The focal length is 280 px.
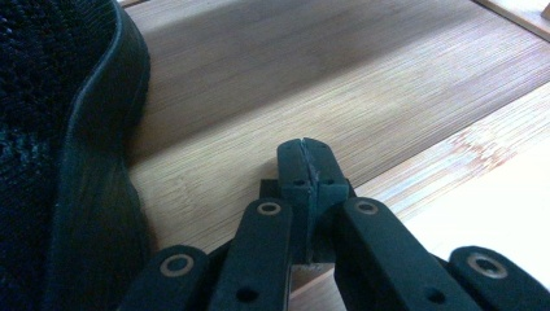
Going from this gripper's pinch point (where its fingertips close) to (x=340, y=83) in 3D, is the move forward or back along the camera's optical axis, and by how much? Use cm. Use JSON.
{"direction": "forward", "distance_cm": 3.0}

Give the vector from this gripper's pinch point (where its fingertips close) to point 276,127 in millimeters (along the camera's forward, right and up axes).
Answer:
(18, -9, 21)

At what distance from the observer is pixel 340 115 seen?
0.434ft

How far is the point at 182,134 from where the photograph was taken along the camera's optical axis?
133 mm

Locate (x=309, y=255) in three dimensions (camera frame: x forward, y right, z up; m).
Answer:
(0.080, 0.010, -0.029)

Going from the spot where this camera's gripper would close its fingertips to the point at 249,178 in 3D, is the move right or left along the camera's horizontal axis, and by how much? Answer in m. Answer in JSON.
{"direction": "left", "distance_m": 0.020}

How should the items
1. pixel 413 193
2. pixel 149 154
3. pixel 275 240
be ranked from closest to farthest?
pixel 275 240
pixel 413 193
pixel 149 154

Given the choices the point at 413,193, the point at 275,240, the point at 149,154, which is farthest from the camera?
the point at 149,154

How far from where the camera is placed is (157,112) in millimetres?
142

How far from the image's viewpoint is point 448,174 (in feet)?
0.36

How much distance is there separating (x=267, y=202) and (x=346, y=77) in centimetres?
9.7

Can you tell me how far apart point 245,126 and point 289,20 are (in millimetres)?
85

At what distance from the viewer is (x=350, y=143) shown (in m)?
0.12

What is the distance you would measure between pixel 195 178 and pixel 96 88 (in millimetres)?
50

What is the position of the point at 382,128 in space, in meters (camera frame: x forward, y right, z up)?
(0.127, 0.048, 0.012)

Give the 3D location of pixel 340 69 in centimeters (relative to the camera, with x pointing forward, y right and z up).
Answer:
(14.9, 3.5, 4.6)

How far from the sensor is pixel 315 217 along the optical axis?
0.08 metres

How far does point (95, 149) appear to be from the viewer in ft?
0.31

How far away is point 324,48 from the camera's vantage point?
15.9 cm

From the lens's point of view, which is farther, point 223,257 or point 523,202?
point 523,202

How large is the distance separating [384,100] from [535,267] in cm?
8.4

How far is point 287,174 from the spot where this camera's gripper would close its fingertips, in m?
0.03

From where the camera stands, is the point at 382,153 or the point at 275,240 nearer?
the point at 275,240

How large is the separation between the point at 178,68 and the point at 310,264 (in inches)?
5.08

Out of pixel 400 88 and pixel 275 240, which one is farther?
pixel 400 88

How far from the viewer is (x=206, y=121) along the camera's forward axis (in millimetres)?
136

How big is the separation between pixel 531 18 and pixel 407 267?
18.3cm
